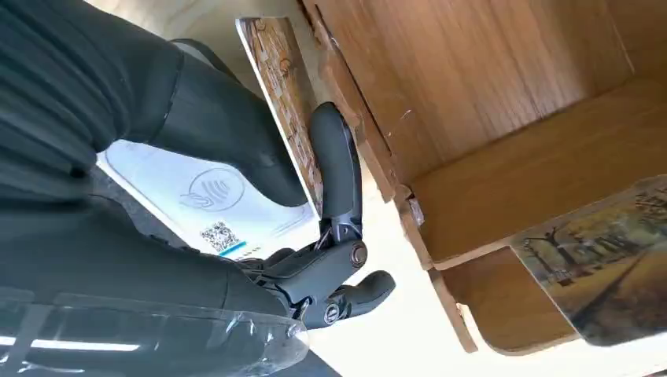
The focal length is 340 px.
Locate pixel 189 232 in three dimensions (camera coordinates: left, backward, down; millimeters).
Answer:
(92, -217, 26)

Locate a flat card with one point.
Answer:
(287,86)

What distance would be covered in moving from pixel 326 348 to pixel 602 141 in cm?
29.3

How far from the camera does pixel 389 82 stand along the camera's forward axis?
0.490ft

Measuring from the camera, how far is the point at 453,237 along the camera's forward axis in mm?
115

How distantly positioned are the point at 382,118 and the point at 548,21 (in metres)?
0.08

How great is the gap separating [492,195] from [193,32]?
148mm

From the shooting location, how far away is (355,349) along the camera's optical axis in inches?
13.23

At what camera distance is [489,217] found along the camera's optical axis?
114 mm

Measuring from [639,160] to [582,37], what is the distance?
0.213 ft

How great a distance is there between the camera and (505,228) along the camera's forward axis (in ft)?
0.35

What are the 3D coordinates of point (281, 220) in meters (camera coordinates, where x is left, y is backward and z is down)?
(0.034, -0.218, 0.019)

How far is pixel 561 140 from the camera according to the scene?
0.413 ft

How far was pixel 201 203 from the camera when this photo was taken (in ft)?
0.67

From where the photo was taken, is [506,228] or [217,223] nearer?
[506,228]

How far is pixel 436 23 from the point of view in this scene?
0.14 metres

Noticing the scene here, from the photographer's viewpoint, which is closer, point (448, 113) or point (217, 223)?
point (448, 113)

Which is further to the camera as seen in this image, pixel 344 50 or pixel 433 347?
pixel 433 347
